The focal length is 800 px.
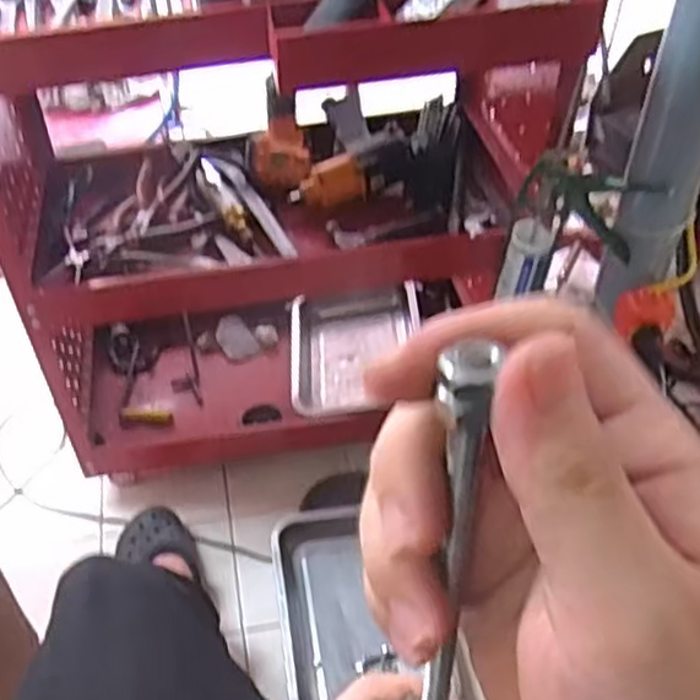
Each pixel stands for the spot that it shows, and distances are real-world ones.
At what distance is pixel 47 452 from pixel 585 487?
4.419 ft

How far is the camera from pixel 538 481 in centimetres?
14.6

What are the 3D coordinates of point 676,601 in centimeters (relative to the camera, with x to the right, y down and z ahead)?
(5.8, 4.5, 14.6)

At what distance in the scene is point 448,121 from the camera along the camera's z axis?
1.30 meters

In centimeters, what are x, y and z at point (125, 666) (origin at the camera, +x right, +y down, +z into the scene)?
(-14.0, 19.7, 47.1)

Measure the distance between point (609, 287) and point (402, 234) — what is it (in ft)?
0.91

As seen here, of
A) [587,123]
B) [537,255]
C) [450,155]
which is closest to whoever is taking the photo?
[537,255]

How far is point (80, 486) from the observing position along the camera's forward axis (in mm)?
1286

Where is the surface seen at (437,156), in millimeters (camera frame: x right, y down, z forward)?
(123, -280, 1239)

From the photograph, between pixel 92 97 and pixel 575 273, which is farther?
pixel 92 97

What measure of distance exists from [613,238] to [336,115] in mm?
485

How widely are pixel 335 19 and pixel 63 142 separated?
3.785ft

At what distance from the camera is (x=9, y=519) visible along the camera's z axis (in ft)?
4.01

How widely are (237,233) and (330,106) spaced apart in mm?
286

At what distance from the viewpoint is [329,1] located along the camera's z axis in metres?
0.82

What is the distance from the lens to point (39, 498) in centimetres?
126.6

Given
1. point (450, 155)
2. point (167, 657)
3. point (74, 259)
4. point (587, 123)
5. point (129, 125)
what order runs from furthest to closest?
point (129, 125)
point (587, 123)
point (450, 155)
point (74, 259)
point (167, 657)

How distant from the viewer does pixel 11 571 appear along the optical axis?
3.683 ft

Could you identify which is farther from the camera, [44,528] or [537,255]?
[44,528]

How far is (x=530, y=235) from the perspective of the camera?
103.3 centimetres

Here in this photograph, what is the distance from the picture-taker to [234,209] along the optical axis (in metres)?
1.16

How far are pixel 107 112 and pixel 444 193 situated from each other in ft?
3.64

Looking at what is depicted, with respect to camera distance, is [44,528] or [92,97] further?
[92,97]
